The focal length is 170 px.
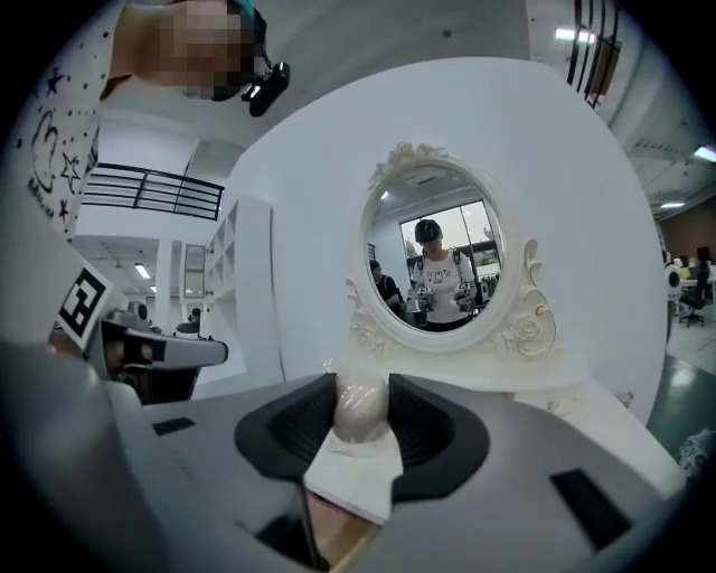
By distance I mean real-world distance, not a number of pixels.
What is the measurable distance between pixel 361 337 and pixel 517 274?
52.3 cm

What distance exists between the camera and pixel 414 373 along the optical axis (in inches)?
19.34

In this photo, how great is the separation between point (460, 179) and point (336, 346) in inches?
31.51

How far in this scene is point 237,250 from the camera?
92.1 centimetres

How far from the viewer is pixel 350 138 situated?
66.9cm

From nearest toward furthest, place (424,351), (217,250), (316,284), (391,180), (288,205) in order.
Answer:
(424,351)
(391,180)
(316,284)
(288,205)
(217,250)

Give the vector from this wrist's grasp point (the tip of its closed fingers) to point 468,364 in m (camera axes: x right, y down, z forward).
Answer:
(0.314, 0.158, 0.305)

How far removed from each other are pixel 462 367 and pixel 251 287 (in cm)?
115.2

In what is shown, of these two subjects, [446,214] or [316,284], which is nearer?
[446,214]

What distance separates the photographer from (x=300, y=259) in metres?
0.893

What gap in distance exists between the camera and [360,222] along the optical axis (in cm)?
61.5

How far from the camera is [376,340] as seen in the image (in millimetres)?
579

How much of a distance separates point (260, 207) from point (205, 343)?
1285mm

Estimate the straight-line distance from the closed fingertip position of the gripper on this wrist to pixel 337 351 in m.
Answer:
0.672

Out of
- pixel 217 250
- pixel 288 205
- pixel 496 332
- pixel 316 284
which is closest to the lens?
pixel 496 332

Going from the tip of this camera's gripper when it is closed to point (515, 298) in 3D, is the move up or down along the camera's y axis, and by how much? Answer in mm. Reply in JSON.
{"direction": "up", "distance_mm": 32}

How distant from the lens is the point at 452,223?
1.570 ft

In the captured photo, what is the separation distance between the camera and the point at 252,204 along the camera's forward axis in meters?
1.020

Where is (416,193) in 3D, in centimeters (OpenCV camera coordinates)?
(19.8, -33.9, 52.8)

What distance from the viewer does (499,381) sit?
0.298 metres

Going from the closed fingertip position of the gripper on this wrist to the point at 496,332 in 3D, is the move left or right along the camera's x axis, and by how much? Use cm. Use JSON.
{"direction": "right", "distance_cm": 37.2}

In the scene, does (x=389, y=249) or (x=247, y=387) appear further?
(x=247, y=387)

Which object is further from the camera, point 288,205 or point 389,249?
point 288,205

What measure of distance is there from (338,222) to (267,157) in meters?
1.447

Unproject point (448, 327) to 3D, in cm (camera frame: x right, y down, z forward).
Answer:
(26.7, 11.3, 47.3)

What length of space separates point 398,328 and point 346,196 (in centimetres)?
58.5

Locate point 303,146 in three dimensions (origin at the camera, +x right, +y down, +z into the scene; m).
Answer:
(-0.384, -0.986, 0.921)
